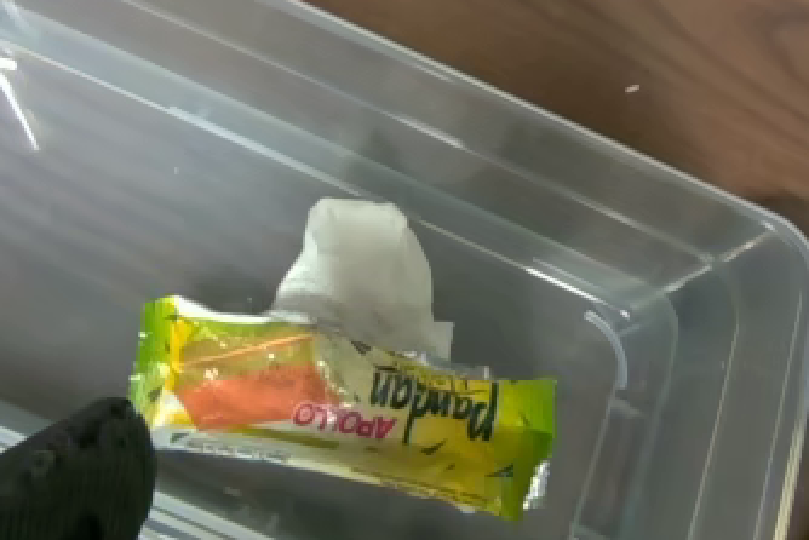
With respect to the fingers, the wrapper near (255,386) is located on the left.
Relative to the camera, the wrapper near (255,386) sits at a depth of 24.8 centimetres.
